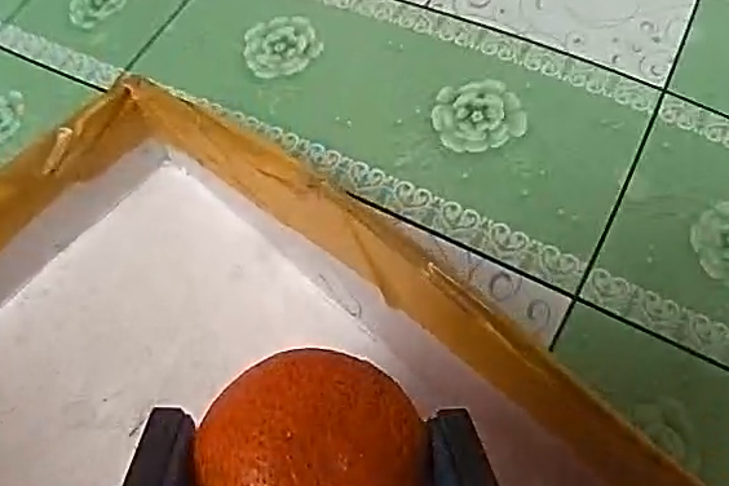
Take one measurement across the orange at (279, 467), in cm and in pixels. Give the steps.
Physical size ≈ 3.3 cm
Opposite edges: (193, 467), (425, 467)
Apparent size = 425 - 193 = 232 px
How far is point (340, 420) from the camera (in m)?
0.10
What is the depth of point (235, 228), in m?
0.18
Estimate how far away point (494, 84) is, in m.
0.19
